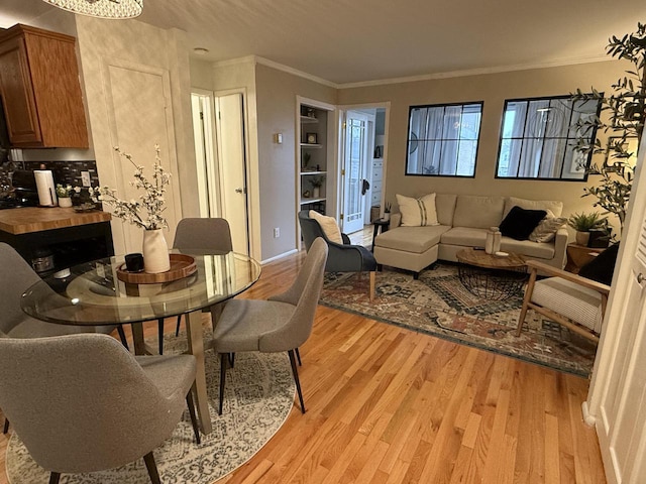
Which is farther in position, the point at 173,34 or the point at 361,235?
the point at 361,235

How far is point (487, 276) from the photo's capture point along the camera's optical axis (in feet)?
13.1

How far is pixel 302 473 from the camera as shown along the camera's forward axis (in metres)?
1.52

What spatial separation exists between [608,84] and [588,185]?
3.57 feet

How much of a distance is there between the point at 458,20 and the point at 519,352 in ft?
8.60

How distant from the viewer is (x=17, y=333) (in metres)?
1.72

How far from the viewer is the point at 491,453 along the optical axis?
1.62 m

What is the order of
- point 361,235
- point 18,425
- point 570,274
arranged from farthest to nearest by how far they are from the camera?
point 361,235
point 570,274
point 18,425

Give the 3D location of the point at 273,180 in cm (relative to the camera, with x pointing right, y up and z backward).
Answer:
(-63, 78, -439)

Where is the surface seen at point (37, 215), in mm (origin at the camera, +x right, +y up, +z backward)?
(-2183, 205, -2643)

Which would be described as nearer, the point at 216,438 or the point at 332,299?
the point at 216,438

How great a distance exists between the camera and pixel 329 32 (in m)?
3.10

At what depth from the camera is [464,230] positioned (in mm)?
4297

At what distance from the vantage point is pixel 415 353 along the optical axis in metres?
2.44

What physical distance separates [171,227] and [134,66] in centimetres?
143

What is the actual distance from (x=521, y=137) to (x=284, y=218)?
3.21 m

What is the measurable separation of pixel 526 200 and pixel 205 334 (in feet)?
12.9

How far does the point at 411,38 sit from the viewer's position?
10.7 feet

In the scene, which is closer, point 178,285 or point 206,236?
point 178,285

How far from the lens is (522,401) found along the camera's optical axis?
1.96 meters

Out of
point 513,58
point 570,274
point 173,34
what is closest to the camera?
point 570,274

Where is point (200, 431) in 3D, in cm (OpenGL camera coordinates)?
(-62, -95, -173)

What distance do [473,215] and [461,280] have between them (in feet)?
3.52
